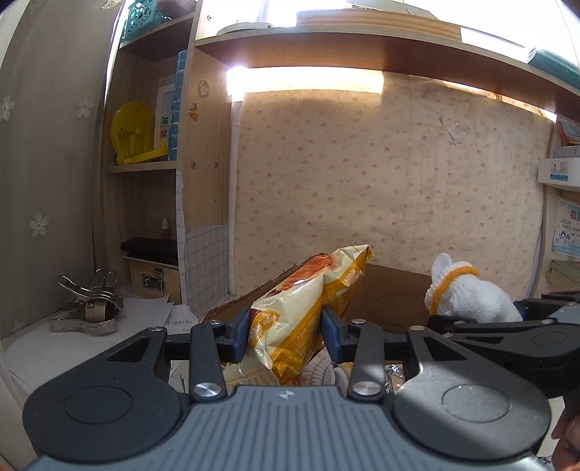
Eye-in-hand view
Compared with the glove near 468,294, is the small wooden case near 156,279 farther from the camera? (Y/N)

Y

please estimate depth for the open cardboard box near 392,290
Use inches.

approximately 16.1 inches

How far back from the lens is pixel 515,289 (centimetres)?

approximately 35.7 centimetres

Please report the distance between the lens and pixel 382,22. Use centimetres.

approximately 23.3 centimetres

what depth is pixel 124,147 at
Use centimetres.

approximately 39.7 centimetres

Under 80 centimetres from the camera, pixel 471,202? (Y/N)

Y

